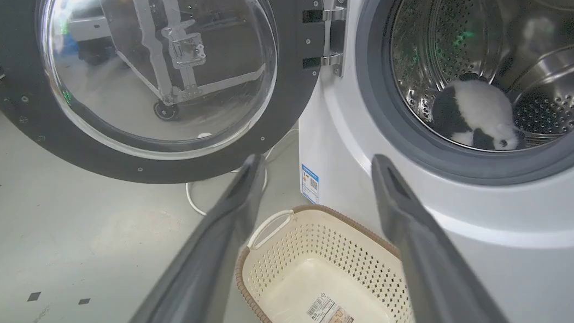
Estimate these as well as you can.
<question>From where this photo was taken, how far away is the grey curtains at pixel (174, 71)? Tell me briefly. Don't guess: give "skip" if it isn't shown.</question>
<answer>skip</answer>
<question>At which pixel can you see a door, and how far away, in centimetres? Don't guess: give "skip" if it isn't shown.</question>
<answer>(290, 35), 40.6 centimetres</answer>
